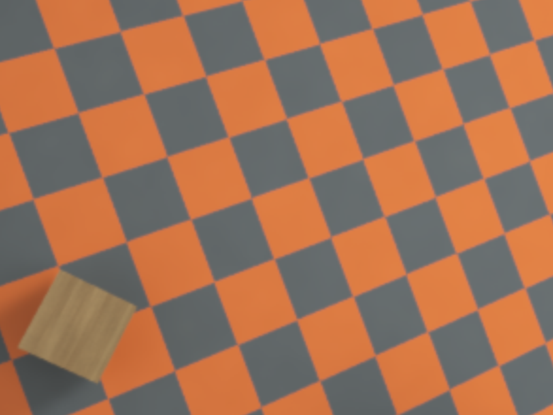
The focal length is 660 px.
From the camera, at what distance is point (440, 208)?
0.36m

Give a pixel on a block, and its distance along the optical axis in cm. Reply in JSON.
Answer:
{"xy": [78, 327], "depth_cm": 27.1}

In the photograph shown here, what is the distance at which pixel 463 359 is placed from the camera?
356 mm

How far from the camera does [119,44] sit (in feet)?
1.08

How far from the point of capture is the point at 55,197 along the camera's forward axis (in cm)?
31.1

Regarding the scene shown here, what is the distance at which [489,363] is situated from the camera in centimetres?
36.0

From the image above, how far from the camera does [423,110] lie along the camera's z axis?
0.37 meters

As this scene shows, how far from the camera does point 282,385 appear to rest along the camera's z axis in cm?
32.7
